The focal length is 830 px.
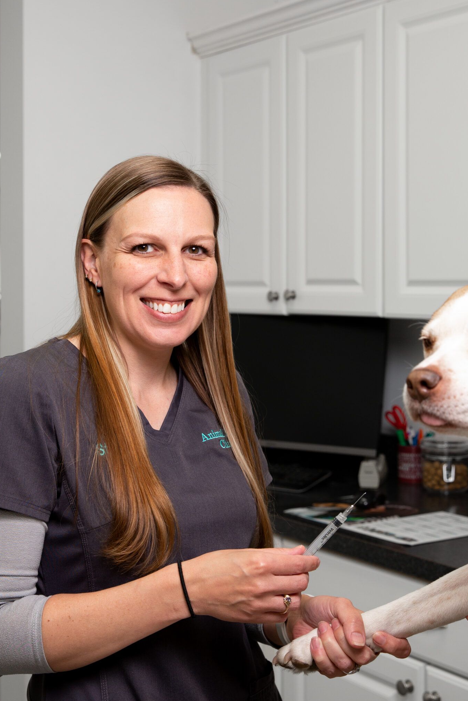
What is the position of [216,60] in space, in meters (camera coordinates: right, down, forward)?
(-0.06, -0.98, 2.84)

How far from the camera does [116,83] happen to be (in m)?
2.66

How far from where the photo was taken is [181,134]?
2.87m

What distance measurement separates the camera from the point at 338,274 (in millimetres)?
2491

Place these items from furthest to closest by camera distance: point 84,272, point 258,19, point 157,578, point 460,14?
1. point 258,19
2. point 460,14
3. point 84,272
4. point 157,578

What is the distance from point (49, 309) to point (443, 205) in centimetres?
116

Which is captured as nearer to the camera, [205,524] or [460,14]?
[205,524]

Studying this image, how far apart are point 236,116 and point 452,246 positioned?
3.16 feet

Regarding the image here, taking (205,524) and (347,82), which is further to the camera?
(347,82)

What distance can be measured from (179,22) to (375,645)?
2319mm

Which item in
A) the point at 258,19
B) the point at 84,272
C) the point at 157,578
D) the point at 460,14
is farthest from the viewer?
the point at 258,19

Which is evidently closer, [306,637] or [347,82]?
[306,637]

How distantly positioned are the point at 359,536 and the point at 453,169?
0.97m

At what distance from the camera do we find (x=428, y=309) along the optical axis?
2.24 meters

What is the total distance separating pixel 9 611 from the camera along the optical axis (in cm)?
104

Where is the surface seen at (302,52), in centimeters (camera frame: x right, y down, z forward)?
(21, -90, 256)

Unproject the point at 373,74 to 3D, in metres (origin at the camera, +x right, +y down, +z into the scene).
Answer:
(0.39, -0.77, 2.35)

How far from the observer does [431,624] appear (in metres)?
1.09

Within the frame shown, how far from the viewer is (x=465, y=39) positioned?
6.98ft

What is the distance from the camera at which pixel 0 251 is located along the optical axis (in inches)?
101

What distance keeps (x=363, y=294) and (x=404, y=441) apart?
517mm

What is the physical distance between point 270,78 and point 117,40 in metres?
0.50

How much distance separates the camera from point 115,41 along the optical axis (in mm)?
2657
